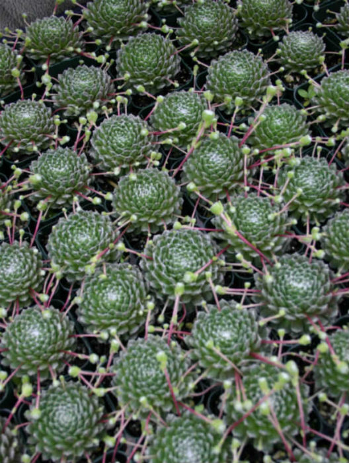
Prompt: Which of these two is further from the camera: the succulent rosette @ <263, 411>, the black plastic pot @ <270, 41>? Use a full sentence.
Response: Comparing the succulent rosette @ <263, 411> with the black plastic pot @ <270, 41>, the object at greater depth is the black plastic pot.

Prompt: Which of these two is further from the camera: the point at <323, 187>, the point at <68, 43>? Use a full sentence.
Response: Comparing the point at <323, 187> with the point at <68, 43>, the object at greater depth is the point at <68, 43>.

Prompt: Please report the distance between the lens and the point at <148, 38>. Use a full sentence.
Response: Relative to the camera, the point at <148, 38> sits at a depth of 813 millimeters.

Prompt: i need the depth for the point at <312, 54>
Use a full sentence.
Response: Seen from the camera, the point at <312, 54> lies at a depth of 803 millimeters.

